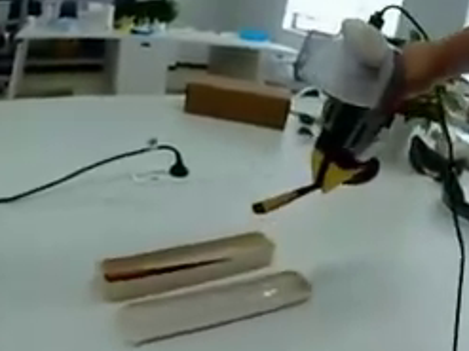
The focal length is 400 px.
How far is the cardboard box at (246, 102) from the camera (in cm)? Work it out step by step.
True size ~ 30.0 cm
Edges: (186, 91), (288, 110)
Apparent size = sqrt((288 - 186)**2 + (110 - 91)**2) = 104 px
Depth = focal length * true size / apparent size = 400 * 30.0 / 104 = 115.4 cm
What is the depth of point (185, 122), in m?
1.045
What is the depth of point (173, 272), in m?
0.484
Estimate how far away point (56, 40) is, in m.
4.419
